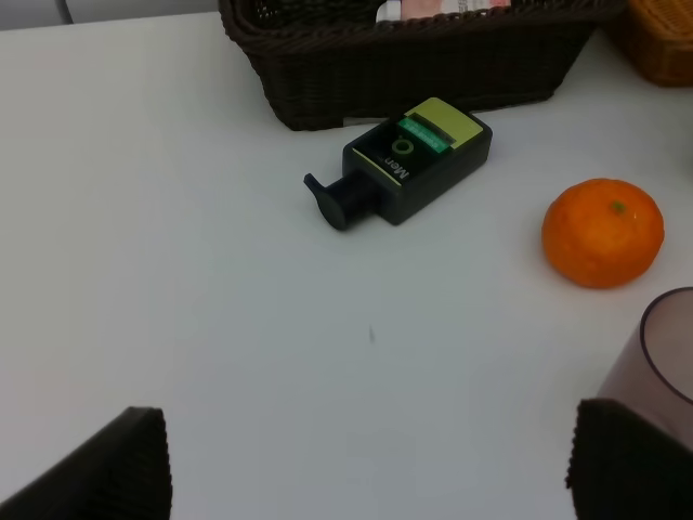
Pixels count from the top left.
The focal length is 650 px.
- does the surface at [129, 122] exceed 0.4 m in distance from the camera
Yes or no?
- Yes
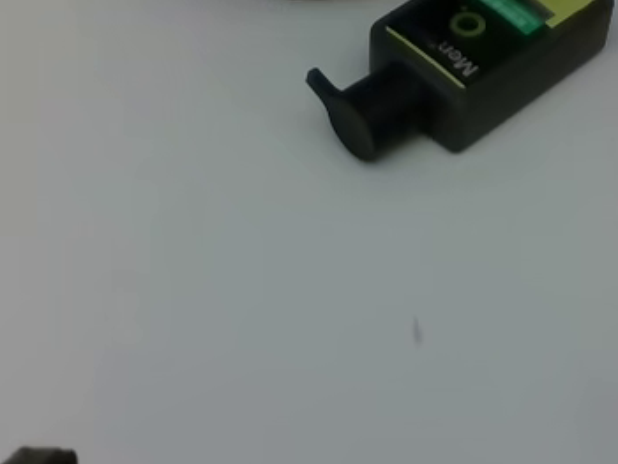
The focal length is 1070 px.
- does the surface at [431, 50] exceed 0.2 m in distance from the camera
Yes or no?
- Yes
